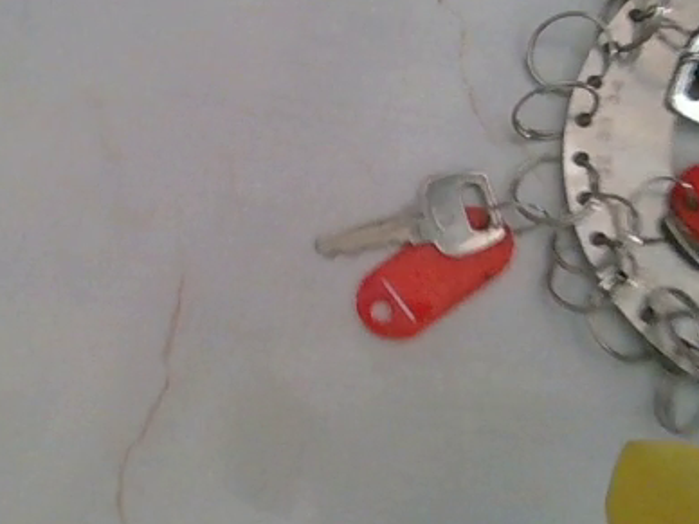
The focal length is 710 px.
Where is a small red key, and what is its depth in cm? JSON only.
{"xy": [417, 285], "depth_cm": 19.8}
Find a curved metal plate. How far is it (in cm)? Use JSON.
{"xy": [629, 141], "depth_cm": 19.6}
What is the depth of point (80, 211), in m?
0.228
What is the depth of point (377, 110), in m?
0.213
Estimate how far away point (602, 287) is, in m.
0.191
